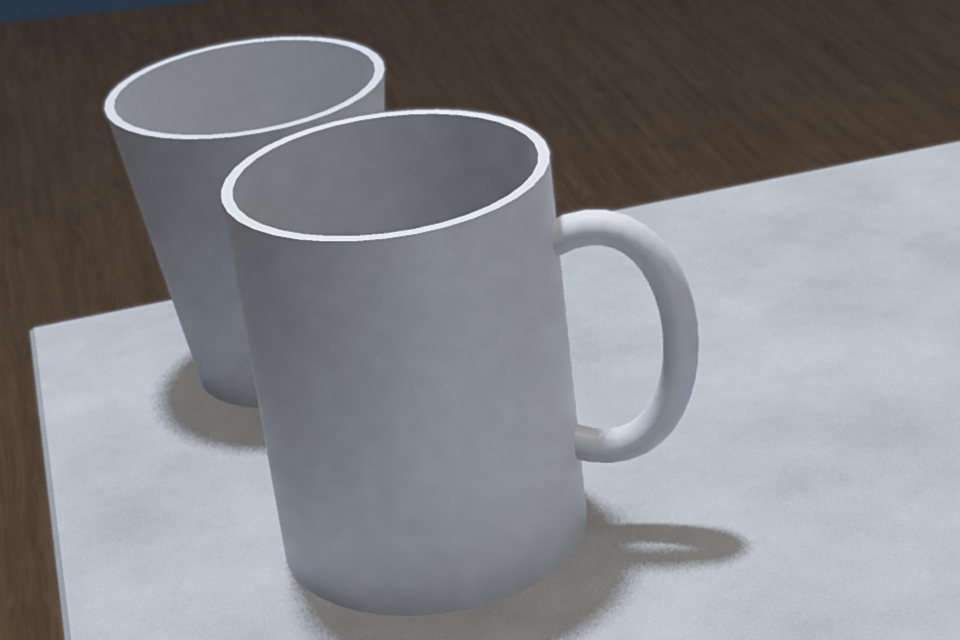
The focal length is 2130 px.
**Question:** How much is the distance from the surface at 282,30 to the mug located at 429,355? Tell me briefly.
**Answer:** About 10.0 feet.

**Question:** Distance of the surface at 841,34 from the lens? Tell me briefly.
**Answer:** The surface at 841,34 sits about 10.6 feet away.

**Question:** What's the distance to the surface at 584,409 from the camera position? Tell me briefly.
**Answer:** Roughly 2.2 feet.

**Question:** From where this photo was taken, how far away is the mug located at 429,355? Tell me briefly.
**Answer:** 1.8 feet or so.

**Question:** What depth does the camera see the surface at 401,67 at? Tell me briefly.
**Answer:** Roughly 10.9 feet.

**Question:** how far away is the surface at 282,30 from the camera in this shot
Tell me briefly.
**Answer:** That's 11.7 feet.

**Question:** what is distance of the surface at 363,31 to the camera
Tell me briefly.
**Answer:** Looks like 11.5 feet.

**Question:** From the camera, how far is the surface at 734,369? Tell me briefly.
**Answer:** Approximately 2.3 feet.

